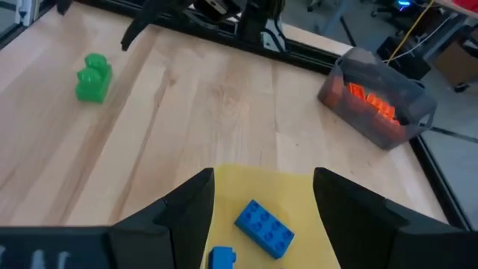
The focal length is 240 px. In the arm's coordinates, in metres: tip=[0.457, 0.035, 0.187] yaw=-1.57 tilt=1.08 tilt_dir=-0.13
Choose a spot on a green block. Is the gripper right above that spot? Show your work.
Green block: pixel (95, 75)
Where the gripper would land: (210, 261)
Gap right in the image ≈ -0.172 m
Gap up in the image ≈ 0.207 m
Image right, in the arm's axes = (cos(yaw), sin(yaw)) = (cos(-1.57), sin(-1.57)) = (0.001, -1.000)
Image up, in the arm's axes = (-sin(yaw), cos(yaw)) = (1.000, 0.001)
Move = gap right × image right + gap up × image up = -0.172 × (0.001, -1.000) + 0.207 × (1.000, 0.001) = (0.207, 0.172) m
Goal = tip + move = (0.457, 0.035) + (0.207, 0.172) = (0.664, 0.207) m
Distance to move = √(0.207² + 0.172²) = 0.269 m
Lined up (within 0.02 m)? 0.269 ≥ 0.02, so no
